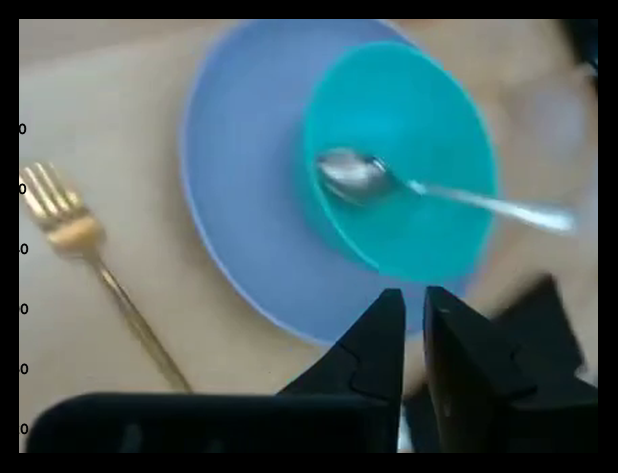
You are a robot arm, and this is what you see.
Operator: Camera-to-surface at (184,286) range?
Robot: I'd say 28 centimetres.
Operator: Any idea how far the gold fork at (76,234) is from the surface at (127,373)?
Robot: That's roughly 8 centimetres.
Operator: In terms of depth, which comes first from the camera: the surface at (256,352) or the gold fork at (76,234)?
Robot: Pretty sure it's the gold fork at (76,234).
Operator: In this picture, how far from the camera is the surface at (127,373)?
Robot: 25 centimetres or so.
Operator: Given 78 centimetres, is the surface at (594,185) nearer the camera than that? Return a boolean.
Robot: True
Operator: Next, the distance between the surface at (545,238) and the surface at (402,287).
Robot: I get 22 centimetres.
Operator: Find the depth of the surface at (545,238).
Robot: Roughly 45 centimetres.
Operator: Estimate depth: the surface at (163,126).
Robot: Looks like 28 centimetres.
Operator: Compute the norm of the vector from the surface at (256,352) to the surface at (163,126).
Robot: About 15 centimetres apart.
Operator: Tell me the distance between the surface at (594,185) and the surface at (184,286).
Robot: Best guess: 50 centimetres.
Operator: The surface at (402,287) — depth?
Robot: I'd say 34 centimetres.
